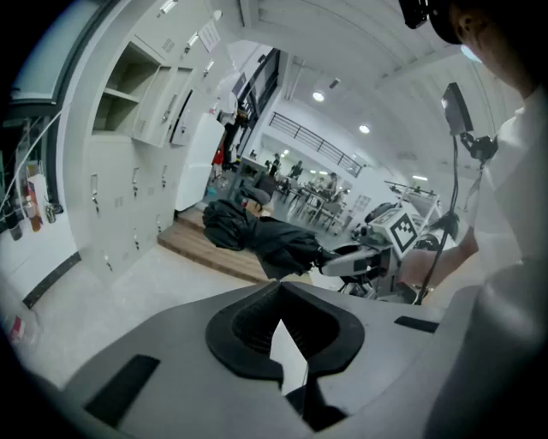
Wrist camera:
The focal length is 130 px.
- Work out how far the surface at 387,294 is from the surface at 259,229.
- Approx. 28.0 centimeters
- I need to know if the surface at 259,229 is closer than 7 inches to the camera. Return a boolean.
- False
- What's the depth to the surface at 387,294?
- Approx. 18.3 centimeters
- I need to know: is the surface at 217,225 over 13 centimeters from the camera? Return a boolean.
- True
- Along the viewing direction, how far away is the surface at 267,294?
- Approx. 8.5 centimeters
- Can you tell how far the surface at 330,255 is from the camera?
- Approx. 21.6 centimeters
